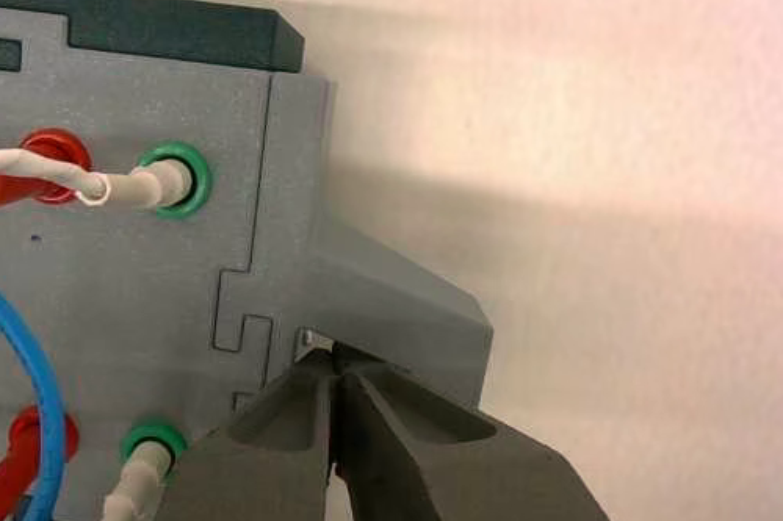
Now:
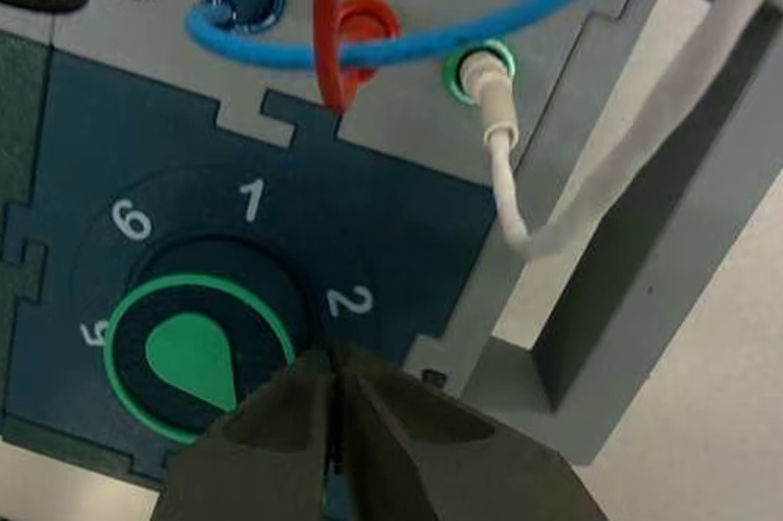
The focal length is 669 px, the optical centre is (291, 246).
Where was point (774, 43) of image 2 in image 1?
hidden
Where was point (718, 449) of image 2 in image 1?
out of view
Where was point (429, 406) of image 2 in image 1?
on the gripper
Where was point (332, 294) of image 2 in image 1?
out of view
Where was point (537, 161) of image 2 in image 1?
out of view
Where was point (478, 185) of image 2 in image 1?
out of view
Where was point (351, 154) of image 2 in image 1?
out of view
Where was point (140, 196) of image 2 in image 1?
out of view
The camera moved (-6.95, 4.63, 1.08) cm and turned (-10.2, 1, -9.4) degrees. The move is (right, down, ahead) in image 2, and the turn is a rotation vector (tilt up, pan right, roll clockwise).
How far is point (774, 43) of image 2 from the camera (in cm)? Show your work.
Same point in image 1: hidden, so can't triangulate
Depth ≈ 11.9 cm
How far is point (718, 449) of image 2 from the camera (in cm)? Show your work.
Same point in image 1: out of view, so can't triangulate
Depth ≈ 25.6 cm
